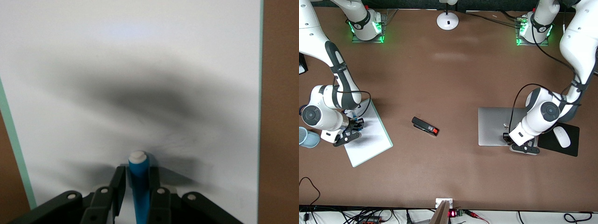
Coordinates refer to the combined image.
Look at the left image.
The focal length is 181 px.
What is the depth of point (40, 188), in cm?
17.7
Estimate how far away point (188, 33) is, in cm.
13.8
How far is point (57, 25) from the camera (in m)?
0.142
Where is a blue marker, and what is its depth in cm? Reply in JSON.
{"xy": [139, 181], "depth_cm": 15.2}
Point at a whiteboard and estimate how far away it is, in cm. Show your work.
Pixel: (140, 69)
Edges: (11, 111), (258, 111)
Apparent span = 258 - 11 = 247 px
True span ~ 21.4 cm
Distance from the camera = focal length * true span / apparent span = 181 * 21.4 / 247 = 15.7 cm
